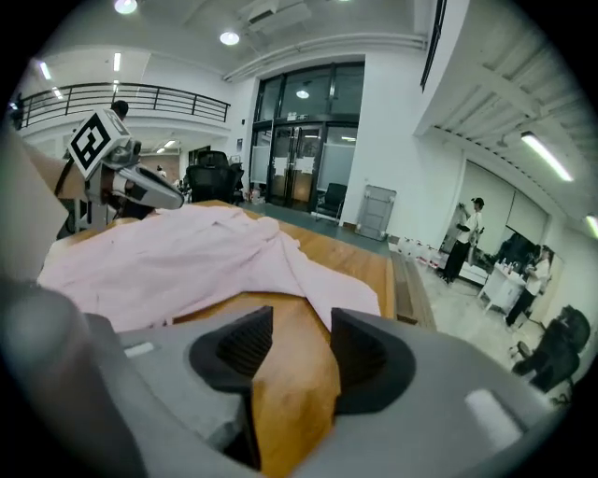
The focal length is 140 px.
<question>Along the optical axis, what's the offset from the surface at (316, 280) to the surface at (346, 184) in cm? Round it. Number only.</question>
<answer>305</answer>
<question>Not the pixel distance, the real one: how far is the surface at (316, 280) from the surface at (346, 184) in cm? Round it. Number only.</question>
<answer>357</answer>
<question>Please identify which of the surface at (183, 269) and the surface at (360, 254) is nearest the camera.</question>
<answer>surface at (183, 269)</answer>
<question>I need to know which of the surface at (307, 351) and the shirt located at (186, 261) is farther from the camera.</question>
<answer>shirt located at (186, 261)</answer>
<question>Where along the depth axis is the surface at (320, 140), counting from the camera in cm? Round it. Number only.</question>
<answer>320</answer>
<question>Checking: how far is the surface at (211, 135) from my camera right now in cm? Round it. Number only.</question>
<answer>392</answer>
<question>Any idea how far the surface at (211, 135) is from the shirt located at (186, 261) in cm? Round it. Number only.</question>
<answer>608</answer>
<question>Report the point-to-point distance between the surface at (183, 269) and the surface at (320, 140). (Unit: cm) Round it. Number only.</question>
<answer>404</answer>
